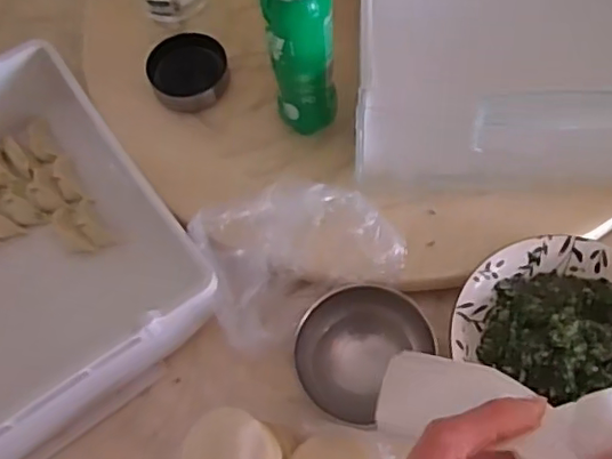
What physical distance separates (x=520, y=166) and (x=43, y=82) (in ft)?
1.653

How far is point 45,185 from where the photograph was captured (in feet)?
2.323

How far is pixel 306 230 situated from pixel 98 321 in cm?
24.3

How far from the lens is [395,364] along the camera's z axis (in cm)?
28.9

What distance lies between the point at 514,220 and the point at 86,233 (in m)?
0.430

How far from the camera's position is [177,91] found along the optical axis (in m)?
0.720

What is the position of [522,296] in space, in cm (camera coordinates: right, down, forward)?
(20.0, 6.1, 59.2)

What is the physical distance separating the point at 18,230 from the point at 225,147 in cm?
23.6

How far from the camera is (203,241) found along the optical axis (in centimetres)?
59.8

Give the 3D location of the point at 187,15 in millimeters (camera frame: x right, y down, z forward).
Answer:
(-137, -252, 767)

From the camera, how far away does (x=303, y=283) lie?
0.613 metres

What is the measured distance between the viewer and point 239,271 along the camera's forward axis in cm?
60.4

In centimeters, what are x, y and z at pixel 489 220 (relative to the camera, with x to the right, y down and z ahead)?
(18.1, -0.9, 63.3)

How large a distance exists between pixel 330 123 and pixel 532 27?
268 mm

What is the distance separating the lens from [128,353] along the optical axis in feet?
1.785

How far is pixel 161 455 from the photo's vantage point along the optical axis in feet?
1.891

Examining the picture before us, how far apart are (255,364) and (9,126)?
378mm

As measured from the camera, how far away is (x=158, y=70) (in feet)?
2.334
